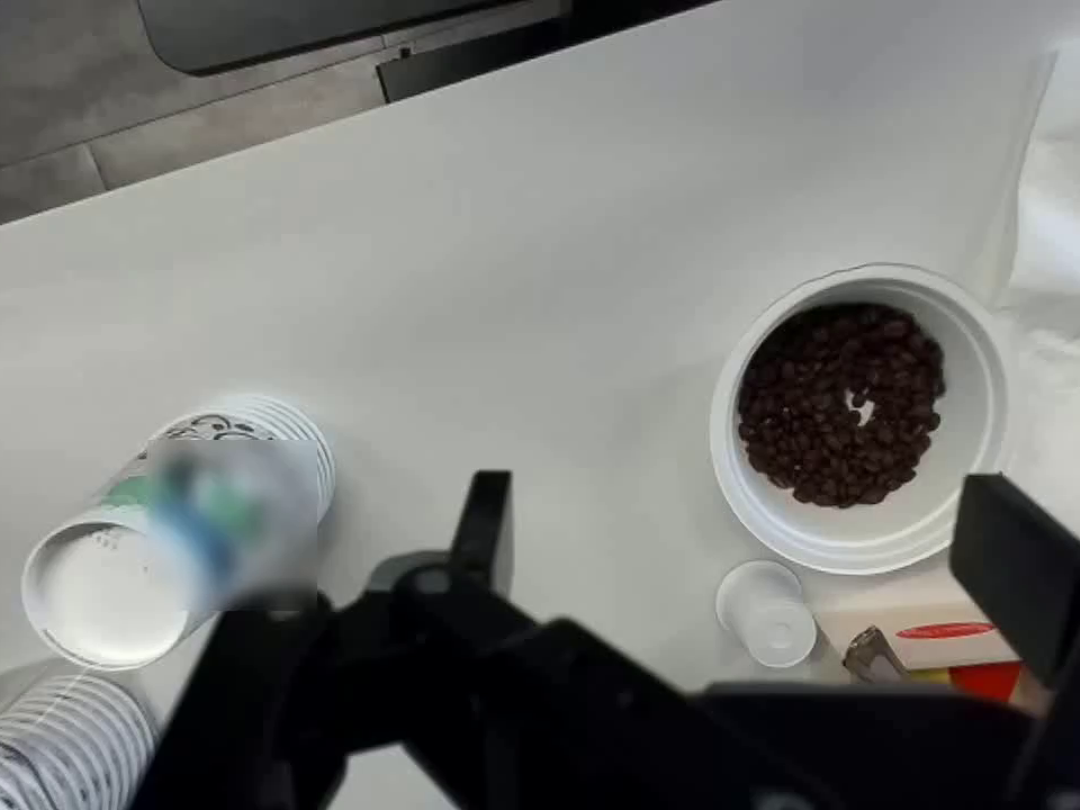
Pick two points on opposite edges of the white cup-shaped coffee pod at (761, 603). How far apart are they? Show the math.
Real size ≈ 6.2 cm
Edge pixels: (730, 571), (808, 652)
Size in the image = √((808 − 730)² + (652 − 571)²) = 112 px
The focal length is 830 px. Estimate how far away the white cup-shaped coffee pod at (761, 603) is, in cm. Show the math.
Distance = focal length × real size ÷ size in the image = 830 × 6.2 ÷ 112 = 45.9 cm
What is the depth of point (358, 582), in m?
0.463
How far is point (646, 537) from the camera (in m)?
0.463
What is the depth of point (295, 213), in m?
0.417
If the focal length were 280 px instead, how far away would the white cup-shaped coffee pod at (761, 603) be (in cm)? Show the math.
Distance = focal length × real size ÷ size in the image = 280 × 6.2 ÷ 112 = 15.5 cm
